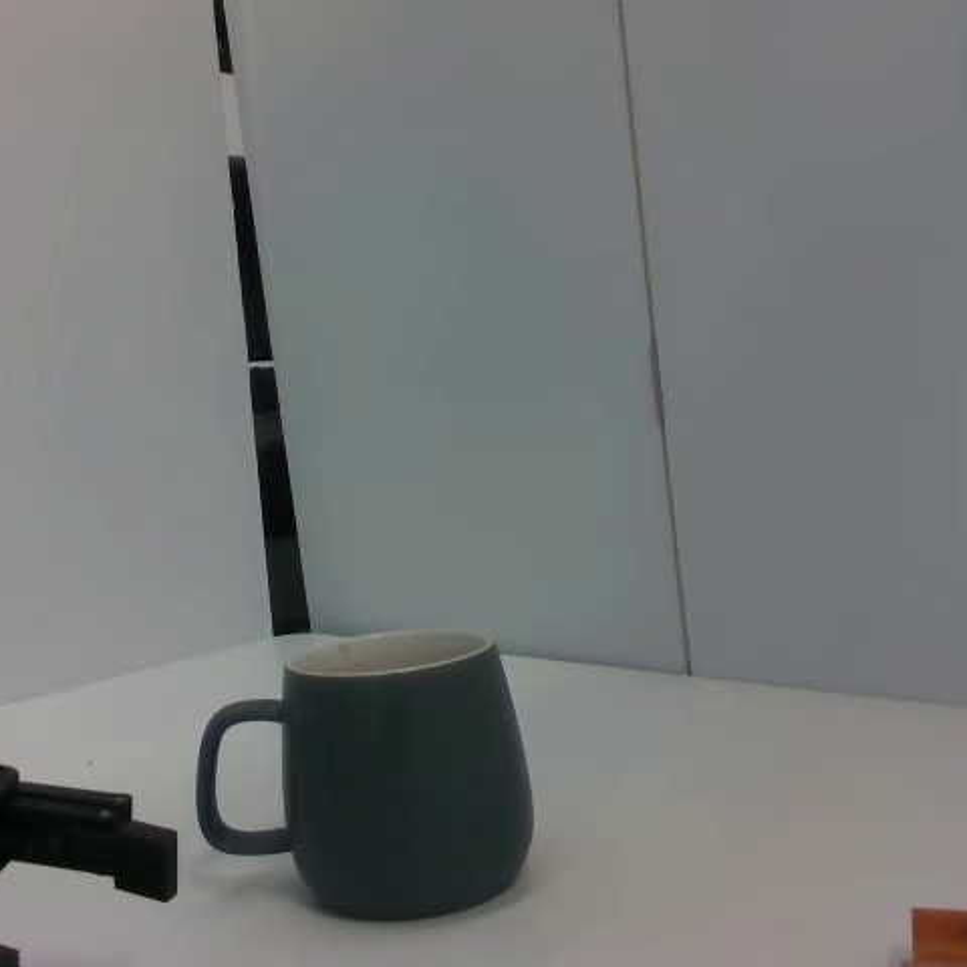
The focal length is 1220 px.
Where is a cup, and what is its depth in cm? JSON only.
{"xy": [407, 784], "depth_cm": 42.2}
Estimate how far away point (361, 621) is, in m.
0.971
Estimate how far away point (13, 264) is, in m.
0.874
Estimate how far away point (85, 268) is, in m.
0.910
